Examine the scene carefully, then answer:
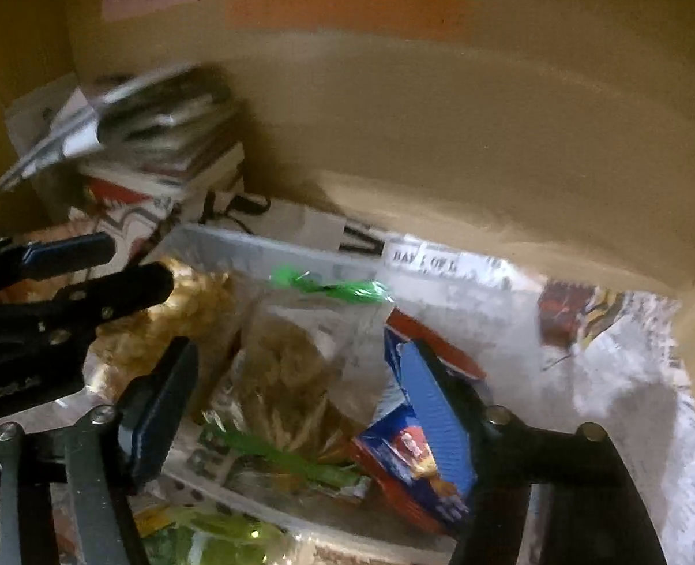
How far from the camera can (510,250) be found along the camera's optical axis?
0.32 metres

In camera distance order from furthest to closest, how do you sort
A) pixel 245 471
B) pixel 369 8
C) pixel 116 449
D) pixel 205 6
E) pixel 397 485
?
pixel 205 6 → pixel 369 8 → pixel 245 471 → pixel 397 485 → pixel 116 449

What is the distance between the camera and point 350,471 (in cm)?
16.3

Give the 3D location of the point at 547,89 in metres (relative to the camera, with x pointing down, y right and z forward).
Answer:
(-0.139, 0.157, 0.210)

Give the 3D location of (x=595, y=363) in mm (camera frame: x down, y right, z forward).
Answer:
(76, 226, 258)

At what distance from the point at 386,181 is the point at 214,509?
0.29 m

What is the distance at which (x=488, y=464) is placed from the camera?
6.8 centimetres

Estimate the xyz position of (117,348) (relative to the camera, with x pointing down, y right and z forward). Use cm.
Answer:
(3.4, -11.0, 14.5)

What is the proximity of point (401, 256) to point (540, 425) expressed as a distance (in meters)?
0.20

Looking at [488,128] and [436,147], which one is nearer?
[488,128]

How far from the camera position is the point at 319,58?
0.25 meters

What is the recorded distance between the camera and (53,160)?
0.19m

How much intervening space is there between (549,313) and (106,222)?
0.41m

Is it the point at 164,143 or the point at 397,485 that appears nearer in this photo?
the point at 397,485

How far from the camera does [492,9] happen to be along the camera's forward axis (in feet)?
0.60

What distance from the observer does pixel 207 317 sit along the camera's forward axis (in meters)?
0.18

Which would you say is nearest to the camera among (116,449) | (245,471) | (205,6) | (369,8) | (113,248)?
(116,449)

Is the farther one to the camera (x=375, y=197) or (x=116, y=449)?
(x=375, y=197)

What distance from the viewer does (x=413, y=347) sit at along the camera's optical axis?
11.1 centimetres

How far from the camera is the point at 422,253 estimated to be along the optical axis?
0.34 m

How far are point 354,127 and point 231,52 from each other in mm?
135

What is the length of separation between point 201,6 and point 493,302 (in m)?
0.38
